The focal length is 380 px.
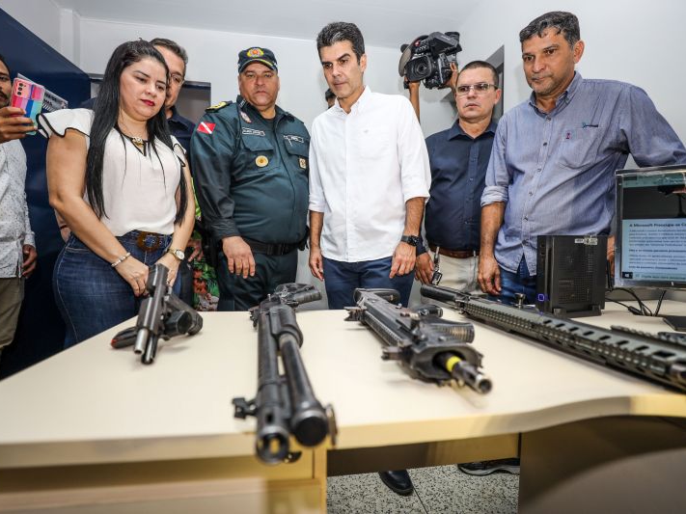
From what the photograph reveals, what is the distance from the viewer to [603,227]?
1704mm

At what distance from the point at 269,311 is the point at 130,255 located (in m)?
0.71

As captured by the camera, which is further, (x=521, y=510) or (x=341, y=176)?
(x=341, y=176)

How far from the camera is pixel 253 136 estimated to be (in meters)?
2.13

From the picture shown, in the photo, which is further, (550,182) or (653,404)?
(550,182)

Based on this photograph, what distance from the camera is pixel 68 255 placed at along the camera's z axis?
143cm

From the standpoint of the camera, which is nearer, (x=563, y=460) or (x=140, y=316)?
(x=140, y=316)

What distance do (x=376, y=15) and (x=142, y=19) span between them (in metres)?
2.28

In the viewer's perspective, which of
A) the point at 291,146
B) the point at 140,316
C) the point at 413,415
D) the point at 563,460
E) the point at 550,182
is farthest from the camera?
the point at 291,146

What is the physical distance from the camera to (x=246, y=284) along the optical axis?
2.07m

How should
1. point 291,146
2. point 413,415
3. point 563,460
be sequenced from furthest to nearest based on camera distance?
1. point 291,146
2. point 563,460
3. point 413,415

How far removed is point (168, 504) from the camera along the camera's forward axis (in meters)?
0.62

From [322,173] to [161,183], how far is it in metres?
0.86

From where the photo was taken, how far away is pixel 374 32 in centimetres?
388

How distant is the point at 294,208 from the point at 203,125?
680mm

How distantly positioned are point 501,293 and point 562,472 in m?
0.98

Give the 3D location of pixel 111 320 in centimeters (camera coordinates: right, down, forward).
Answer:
(-88, 24, 144)

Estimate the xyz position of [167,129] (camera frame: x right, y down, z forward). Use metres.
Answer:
(-0.77, -0.56, 1.66)

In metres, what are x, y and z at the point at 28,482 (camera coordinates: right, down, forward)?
(-0.51, 0.37, 0.62)

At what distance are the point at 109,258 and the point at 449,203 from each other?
1909mm

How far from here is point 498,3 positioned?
321cm

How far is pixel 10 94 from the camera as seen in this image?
2.28 meters

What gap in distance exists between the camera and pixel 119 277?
4.72 ft
